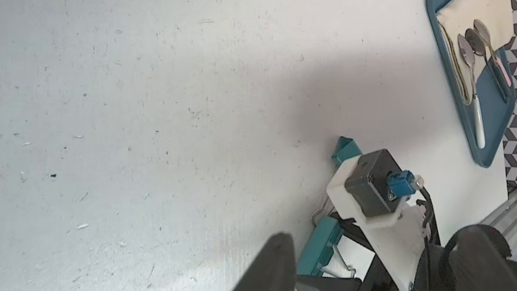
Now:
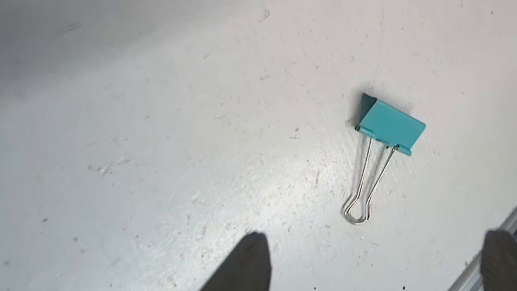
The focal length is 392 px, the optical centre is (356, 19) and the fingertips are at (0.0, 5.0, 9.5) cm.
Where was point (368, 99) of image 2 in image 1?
[345, 139]
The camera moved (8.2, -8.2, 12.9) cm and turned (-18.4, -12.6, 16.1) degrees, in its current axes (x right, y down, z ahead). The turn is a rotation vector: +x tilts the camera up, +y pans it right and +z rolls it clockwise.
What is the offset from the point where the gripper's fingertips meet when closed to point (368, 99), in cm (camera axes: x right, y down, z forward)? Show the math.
Same point in image 1: (345, 139)
Lens distortion: small
Without the rotation = (345, 139) rotated by (18.4, 12.6, -16.1) degrees = (446, -2)
Shift in y = -2 − 99 = -101 px
Pixels from centre = -2 − 19 = -21 px
Depth = (focal length × move down − pixels from centre × move ahead) / shift = (392 × (-8.2) − (-21) × 12.9) / (-101) = (-3214.4 − (-270.9)) / (-101) = -2943.5 / (-101) = 29.1 cm
Right of the camera ≈ 0.9 cm
Down from the camera ≈ 5.6 cm
Offset = (right, down, depth) − fingertips = (0.9, 5.6, 29.1) − (0.0, 5.0, 9.5) = (0.9, 0.6, 19.6) cm
Between the fingers? no
